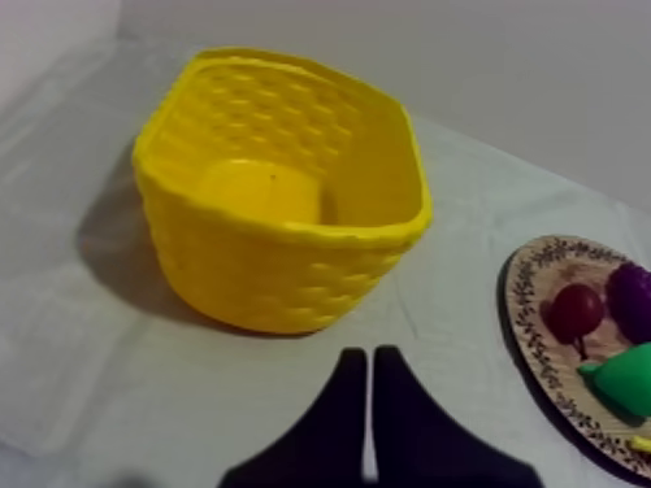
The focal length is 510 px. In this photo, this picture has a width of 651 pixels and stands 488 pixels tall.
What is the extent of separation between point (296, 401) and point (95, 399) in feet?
0.424

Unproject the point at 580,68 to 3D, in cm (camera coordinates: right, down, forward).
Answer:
(34.0, -24.0, 58.6)

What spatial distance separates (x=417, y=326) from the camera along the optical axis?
1.283ft

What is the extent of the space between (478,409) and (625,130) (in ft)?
1.694

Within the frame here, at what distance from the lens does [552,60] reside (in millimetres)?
589

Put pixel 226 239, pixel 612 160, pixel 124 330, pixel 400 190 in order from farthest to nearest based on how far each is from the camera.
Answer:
pixel 612 160 > pixel 400 190 > pixel 124 330 > pixel 226 239

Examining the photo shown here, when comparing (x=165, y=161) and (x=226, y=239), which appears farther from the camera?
(x=165, y=161)

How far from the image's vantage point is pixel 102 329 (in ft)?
1.035

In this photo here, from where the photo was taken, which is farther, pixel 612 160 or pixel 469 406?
pixel 612 160

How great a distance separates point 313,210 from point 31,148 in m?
0.292

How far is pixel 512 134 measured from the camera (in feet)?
2.178

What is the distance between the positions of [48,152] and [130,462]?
322mm

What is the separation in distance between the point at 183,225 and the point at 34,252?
0.540ft

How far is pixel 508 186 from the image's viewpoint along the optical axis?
0.611 m

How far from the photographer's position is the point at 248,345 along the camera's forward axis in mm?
338

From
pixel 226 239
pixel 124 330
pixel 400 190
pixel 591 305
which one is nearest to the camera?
pixel 226 239

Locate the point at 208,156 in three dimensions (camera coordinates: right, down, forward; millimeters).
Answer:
(-109, -81, 455)

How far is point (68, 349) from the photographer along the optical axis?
29.5 cm

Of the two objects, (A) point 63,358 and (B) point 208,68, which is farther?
(B) point 208,68

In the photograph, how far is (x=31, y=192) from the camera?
15.39 inches

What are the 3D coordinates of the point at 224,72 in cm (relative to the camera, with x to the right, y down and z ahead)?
(-9.0, -15.0, 41.5)

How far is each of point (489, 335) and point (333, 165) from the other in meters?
0.215

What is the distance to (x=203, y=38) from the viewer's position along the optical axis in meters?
0.655
